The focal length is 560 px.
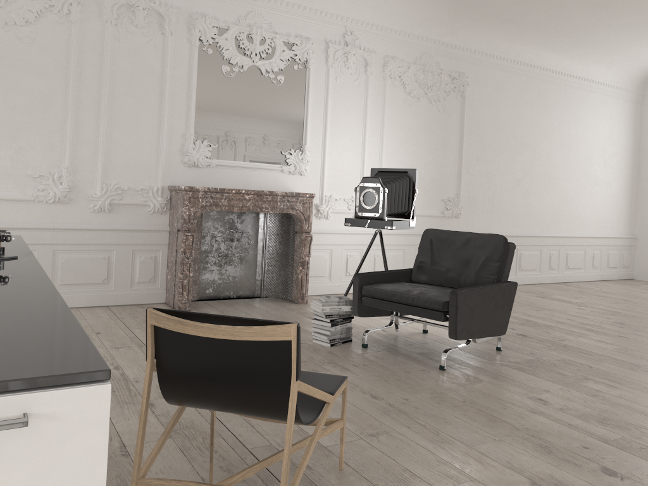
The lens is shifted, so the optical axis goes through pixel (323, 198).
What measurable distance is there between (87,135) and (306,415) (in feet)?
14.1

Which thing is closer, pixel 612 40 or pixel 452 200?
pixel 452 200

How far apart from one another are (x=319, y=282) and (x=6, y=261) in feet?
16.4

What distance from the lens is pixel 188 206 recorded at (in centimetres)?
554

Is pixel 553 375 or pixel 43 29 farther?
pixel 43 29

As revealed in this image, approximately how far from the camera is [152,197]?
19.0ft

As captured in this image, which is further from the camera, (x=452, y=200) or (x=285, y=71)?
(x=452, y=200)

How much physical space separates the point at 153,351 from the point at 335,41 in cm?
561

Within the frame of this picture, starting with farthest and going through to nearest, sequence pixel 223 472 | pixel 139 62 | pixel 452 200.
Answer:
pixel 452 200 > pixel 139 62 > pixel 223 472

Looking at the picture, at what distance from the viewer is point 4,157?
16.8ft

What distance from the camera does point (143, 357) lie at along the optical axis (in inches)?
155

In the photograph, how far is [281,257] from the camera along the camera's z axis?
256 inches

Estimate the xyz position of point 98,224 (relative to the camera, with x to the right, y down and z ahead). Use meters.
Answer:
(-2.23, 0.26, 5.54)

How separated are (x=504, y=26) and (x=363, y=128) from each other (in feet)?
9.01

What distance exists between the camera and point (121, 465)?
7.81 feet

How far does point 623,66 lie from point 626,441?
849 centimetres

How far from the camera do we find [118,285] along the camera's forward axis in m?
5.65

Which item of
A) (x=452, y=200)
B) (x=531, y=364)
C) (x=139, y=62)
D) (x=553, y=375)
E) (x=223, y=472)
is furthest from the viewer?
(x=452, y=200)

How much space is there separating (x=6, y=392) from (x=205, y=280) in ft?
18.1

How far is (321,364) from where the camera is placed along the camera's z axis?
3.98 meters

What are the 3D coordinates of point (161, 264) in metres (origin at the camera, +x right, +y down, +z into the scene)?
(-1.70, 0.70, 5.87)

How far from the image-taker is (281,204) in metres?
6.06

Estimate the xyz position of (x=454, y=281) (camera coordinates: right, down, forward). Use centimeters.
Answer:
(109, 70, 469)
